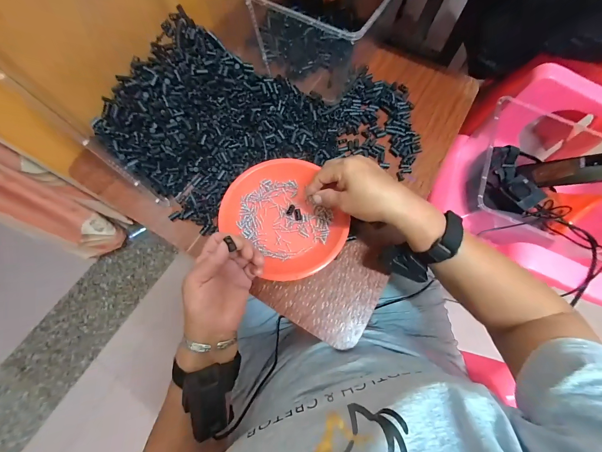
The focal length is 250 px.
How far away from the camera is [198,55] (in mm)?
431

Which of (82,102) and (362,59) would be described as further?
(362,59)

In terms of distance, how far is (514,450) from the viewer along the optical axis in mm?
168

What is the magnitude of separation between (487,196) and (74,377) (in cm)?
135.7

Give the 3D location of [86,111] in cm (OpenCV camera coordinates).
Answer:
(-33.4, -17.9, 39.5)

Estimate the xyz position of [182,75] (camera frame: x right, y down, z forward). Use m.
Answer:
(-0.196, -0.249, 0.421)

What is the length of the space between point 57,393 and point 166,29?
107.5 centimetres

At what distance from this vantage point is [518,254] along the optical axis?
1.431 feet

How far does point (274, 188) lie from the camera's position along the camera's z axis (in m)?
0.428

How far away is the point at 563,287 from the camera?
1.372 feet

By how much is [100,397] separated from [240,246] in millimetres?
975

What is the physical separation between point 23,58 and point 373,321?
63.8 centimetres

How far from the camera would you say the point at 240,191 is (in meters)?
0.413

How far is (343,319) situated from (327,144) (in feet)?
0.962

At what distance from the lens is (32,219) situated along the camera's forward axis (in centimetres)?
61.9

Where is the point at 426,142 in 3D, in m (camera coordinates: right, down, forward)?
(0.226, -0.150, 0.457)

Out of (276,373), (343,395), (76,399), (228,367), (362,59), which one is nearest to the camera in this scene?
(343,395)

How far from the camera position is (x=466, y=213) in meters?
0.665

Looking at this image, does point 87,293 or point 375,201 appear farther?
point 87,293

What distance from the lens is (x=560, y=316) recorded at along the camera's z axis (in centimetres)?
26.5

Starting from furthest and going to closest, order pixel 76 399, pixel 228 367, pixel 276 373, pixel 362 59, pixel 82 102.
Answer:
pixel 76 399 → pixel 362 59 → pixel 82 102 → pixel 276 373 → pixel 228 367

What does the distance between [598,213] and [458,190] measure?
0.872 feet

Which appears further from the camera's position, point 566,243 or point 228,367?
point 566,243
